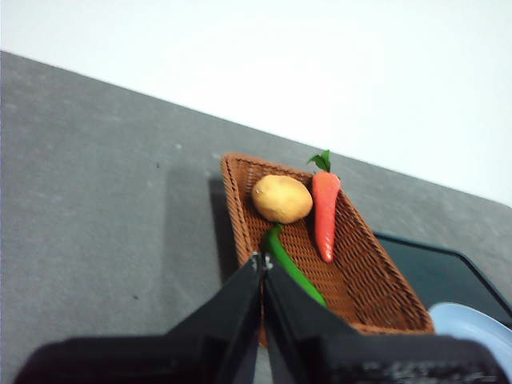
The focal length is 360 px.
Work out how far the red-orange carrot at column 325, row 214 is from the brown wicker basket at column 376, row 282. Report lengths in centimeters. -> 11.1 centimeters
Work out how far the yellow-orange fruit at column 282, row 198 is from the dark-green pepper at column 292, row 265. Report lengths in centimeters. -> 10.1 centimeters
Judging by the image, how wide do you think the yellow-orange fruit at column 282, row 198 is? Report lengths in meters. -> 0.081 meters
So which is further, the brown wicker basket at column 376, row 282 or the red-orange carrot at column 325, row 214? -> the red-orange carrot
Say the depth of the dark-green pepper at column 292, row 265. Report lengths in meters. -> 0.379 meters
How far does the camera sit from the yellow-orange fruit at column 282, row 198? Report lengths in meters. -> 0.454 meters
